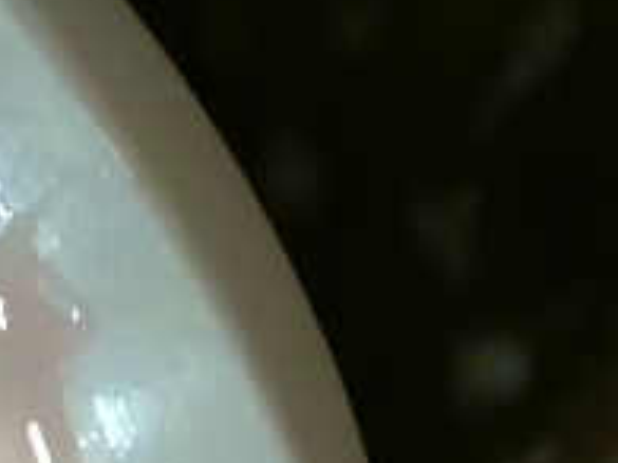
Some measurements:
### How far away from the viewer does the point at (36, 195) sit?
0.100 metres

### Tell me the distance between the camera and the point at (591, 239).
0.078 metres

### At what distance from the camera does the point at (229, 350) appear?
0.097 metres

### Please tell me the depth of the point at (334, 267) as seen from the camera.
0.089 metres

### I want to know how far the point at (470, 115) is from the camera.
0.079 metres

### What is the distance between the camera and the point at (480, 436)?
0.089 metres

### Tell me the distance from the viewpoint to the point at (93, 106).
0.093 metres

